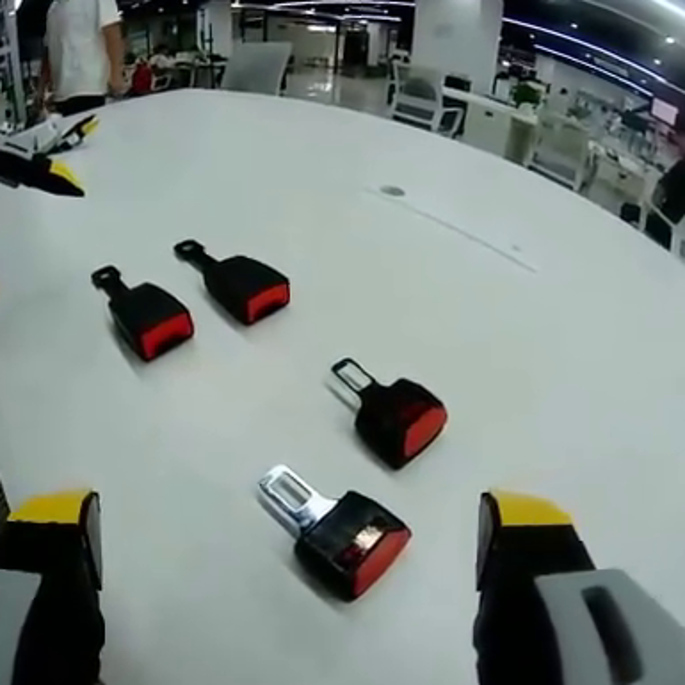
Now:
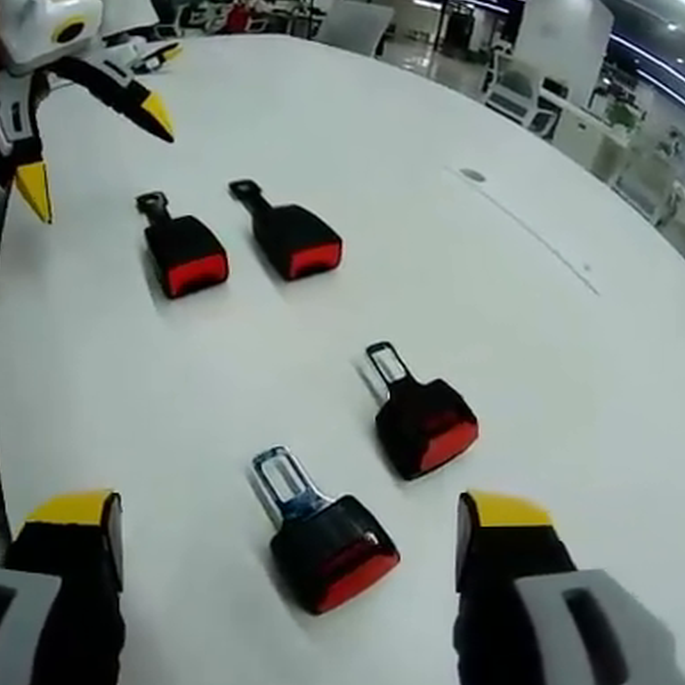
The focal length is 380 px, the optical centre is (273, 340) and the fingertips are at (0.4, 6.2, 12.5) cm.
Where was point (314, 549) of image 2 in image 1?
[333, 544]
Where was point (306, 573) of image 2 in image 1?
[333, 567]
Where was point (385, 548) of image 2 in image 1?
[396, 528]
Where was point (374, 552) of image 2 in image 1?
[388, 533]
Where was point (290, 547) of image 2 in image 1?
[312, 548]
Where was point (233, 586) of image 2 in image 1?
[266, 591]
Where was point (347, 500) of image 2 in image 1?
[351, 495]
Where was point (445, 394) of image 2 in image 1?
[410, 389]
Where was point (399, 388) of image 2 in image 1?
[368, 394]
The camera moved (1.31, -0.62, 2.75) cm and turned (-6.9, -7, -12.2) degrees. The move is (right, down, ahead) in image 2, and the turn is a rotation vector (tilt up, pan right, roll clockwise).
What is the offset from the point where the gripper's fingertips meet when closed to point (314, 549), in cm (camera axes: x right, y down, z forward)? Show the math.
Match in image 1: (333, 544)
Lens distortion: noticeable, but triangulation still works here
With the camera's turn undone = (333, 544) rotated by (6.9, 7, 12.2) degrees = (338, 504)
Shift in y = 504 - 549 = -45 px
Pixels from centre = 504 - 340 = 164 px
Depth = (focal length * move down - pixels from centre * move ahead) / shift = (380 * (-0.62) - 164 * 2.75) / (-45) = (-235.6 - 451) / (-45) = -686.6 / (-45) = 15.3 cm
Right of the camera ~ 1.8 cm
Down from the camera ~ 9.5 cm
From the fingertips = (right, down, depth) - fingertips = (1.8, 9.5, 15.3) - (0.4, 6.2, 12.5) = (1.4, 3.3, 2.8) cm
Would closing now pinch that exact spot? no
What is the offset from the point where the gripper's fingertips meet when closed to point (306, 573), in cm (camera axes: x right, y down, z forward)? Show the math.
Match in image 1: (333, 567)
Lens distortion: noticeable, but triangulation still works here
With the camera's turn undone = (333, 567) rotated by (6.9, 7, 12.2) degrees = (333, 524)
Shift in y = 524 - 573 = -49 px
Pixels from centre = 524 - 340 = 184 px
Depth = (focal length * move down - pixels from centre * move ahead) / shift = (380 * (-0.62) - 184 * 2.75) / (-49) = (-235.6 - 506) / (-49) = -741.6 / (-49) = 15.1 cm
Right of the camera ~ 1.5 cm
Down from the camera ~ 10.8 cm
From the fingertips = (right, down, depth) - fingertips = (1.5, 10.8, 15.1) - (0.4, 6.2, 12.5) = (1.1, 4.6, 2.6) cm
Would closing now pinch that exact spot? no
